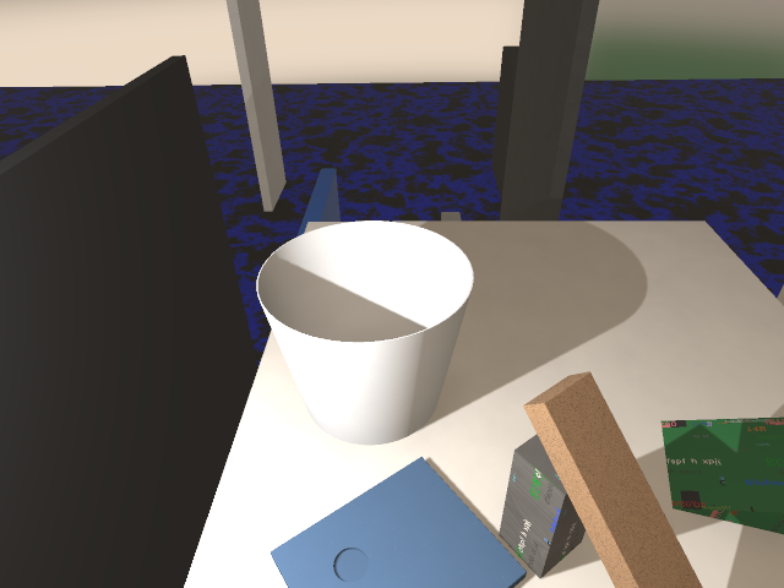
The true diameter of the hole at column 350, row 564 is 1.2 in.
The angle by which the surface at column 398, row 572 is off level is 0°.
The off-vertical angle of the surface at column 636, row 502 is 47°.
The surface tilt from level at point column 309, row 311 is 80°.
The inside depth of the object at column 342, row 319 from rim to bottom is 6.4 in.
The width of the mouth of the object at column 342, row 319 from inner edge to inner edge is 8.3 in.
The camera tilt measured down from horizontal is 36°.
